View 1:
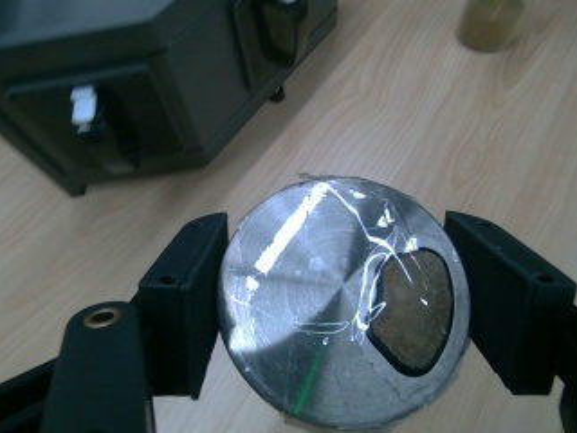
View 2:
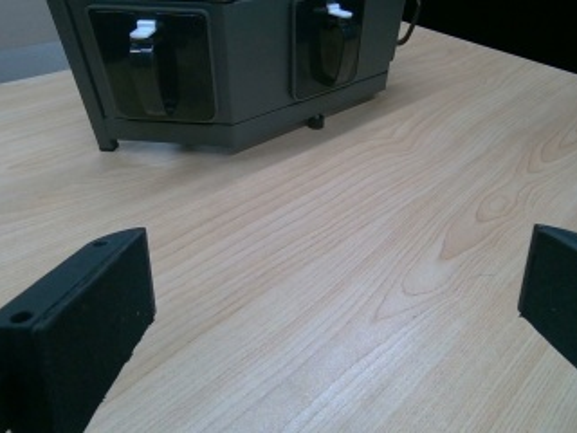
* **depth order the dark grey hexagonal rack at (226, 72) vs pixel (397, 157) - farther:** Pixel (397, 157)
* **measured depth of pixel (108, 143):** 38 cm
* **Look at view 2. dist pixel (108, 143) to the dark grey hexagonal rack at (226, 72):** 14 cm
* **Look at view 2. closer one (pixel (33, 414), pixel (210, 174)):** Pixel (33, 414)
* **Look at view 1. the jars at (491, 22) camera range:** 49 cm
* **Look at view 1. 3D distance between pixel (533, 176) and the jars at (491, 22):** 22 cm
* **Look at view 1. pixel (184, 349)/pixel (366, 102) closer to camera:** Pixel (184, 349)
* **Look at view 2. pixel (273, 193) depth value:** 34 cm
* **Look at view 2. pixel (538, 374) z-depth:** 22 cm
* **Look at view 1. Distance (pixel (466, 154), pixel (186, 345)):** 42 cm
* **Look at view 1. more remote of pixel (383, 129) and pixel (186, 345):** Pixel (383, 129)
